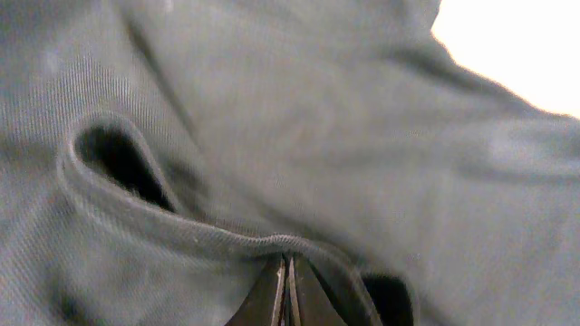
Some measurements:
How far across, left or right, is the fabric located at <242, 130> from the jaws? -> Something like 2.4 centimetres to the left.
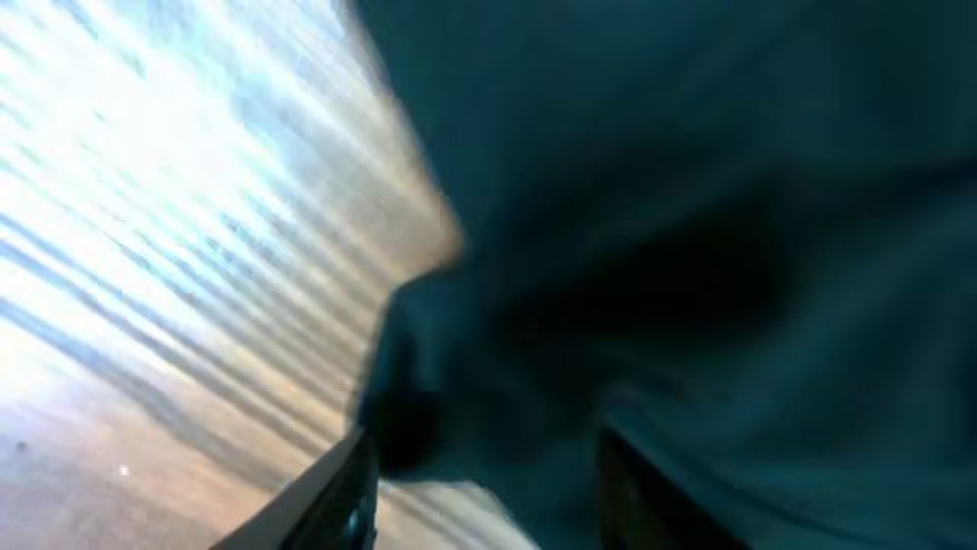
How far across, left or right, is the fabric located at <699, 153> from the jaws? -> Something like 4.8 centimetres to the right.
